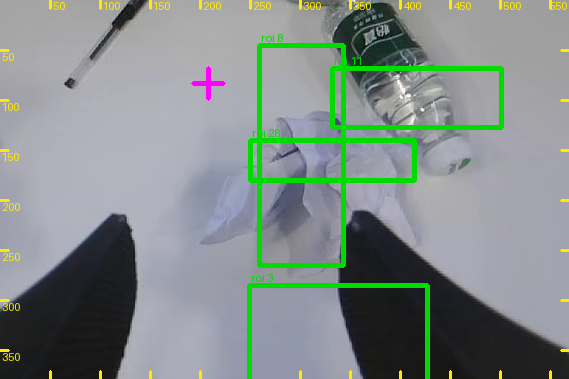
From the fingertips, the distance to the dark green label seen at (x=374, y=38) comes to 32.6 centimeters.
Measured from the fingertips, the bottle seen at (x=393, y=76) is 31.0 centimeters away.
